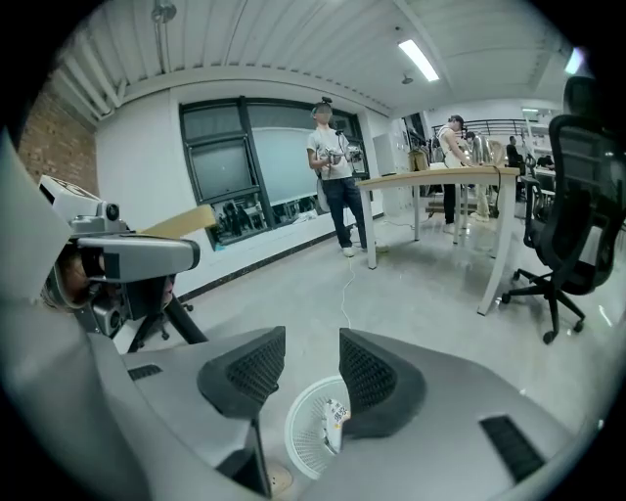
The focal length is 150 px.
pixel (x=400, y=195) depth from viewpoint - 3.0 metres
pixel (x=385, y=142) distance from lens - 2.5 metres
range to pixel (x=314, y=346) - 0.7 metres
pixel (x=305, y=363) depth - 0.6 metres
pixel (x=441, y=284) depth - 0.9 metres
